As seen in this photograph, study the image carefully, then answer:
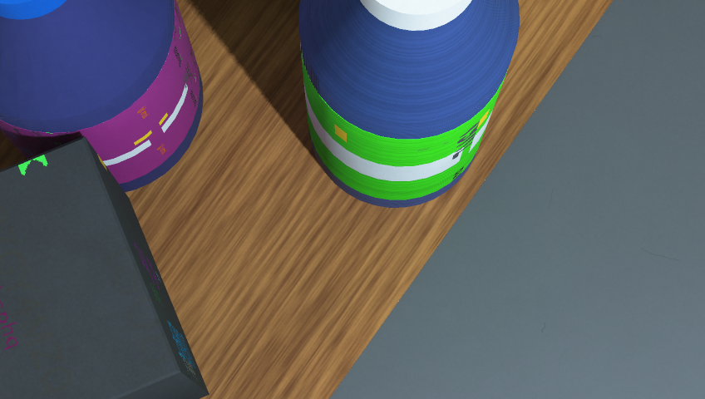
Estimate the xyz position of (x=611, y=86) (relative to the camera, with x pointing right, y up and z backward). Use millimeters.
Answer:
(84, 37, -561)

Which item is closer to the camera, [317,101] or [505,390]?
[317,101]

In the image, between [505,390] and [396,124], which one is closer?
[396,124]

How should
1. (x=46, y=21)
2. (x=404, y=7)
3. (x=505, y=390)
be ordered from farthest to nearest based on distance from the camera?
1. (x=505, y=390)
2. (x=46, y=21)
3. (x=404, y=7)

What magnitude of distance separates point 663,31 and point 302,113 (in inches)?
4.77

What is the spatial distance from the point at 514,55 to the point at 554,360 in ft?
0.327

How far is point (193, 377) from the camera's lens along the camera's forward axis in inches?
19.37

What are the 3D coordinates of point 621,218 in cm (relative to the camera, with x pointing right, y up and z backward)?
(8.6, -0.6, -55.4)

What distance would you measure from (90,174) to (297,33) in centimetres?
12.8

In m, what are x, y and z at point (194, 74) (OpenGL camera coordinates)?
(-0.048, 0.038, -0.523)

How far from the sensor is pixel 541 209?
554 mm

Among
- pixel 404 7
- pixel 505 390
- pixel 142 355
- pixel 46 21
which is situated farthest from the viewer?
pixel 505 390

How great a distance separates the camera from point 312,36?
1.405 ft

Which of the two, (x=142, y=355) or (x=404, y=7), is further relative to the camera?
(x=142, y=355)

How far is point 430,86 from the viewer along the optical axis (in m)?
0.418

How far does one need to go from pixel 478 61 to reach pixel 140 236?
5.79 inches

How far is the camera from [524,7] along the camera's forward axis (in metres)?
0.564

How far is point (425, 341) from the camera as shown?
21.53 inches

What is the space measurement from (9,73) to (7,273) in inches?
2.12

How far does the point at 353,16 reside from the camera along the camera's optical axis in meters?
0.407

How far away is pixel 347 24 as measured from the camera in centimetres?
41.1

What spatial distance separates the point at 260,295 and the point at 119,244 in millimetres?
103

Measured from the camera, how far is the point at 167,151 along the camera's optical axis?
0.533m
